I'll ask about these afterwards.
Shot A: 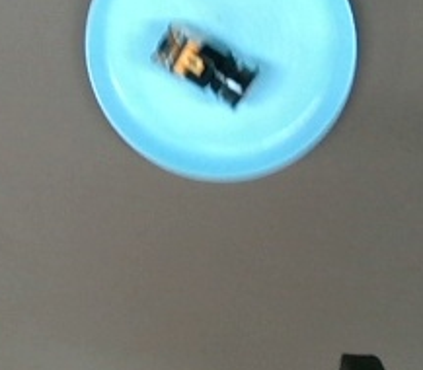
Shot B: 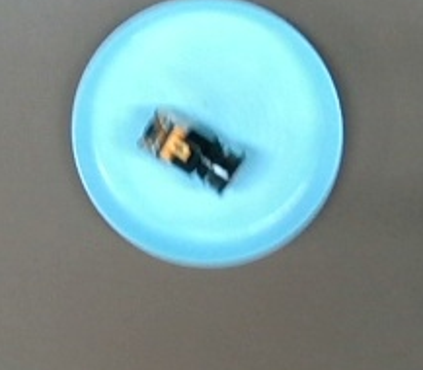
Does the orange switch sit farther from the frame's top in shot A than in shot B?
no

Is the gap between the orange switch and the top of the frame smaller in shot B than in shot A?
no

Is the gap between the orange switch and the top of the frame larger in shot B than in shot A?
yes

